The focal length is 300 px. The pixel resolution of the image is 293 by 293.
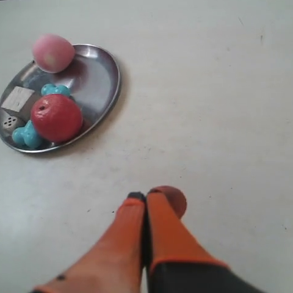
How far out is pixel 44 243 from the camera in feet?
1.450

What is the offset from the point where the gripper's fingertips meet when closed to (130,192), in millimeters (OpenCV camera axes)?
(-24, 40, 322)

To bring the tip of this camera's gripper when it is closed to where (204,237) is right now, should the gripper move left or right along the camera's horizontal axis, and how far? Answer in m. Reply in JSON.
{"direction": "right", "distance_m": 0.072}

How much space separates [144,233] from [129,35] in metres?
0.600

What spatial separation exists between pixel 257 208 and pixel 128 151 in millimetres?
208

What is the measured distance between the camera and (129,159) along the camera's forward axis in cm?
47.3

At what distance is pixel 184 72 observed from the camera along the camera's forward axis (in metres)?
0.537

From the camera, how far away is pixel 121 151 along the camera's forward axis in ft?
1.594

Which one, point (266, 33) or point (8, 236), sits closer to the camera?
point (8, 236)

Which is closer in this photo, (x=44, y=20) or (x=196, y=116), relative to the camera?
(x=196, y=116)

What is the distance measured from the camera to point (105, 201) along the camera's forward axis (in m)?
0.447

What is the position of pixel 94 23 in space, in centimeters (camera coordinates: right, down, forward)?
(-12.3, -29.0, 70.1)

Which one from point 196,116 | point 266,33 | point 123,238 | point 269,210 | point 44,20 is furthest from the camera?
point 44,20

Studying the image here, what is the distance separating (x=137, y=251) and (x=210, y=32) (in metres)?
0.566

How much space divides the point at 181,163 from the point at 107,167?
0.118 metres

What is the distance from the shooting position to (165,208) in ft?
0.330

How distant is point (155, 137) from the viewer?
1.573 feet

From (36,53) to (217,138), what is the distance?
15.25 inches

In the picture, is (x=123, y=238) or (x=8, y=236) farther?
(x=8, y=236)

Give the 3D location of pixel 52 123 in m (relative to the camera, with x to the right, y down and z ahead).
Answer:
(-0.150, -0.038, 0.482)

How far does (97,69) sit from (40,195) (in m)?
0.274

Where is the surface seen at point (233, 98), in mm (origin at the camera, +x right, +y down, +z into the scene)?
(137, -76, 476)

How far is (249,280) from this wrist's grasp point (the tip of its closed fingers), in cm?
27.7

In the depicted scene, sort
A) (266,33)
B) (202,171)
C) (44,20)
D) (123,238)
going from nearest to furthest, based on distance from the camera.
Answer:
(123,238), (202,171), (266,33), (44,20)

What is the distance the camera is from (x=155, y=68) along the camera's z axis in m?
0.564

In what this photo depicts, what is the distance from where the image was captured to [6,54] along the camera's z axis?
2.429ft

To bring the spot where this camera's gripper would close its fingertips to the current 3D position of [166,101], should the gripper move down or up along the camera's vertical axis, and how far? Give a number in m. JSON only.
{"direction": "up", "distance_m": 0.104}
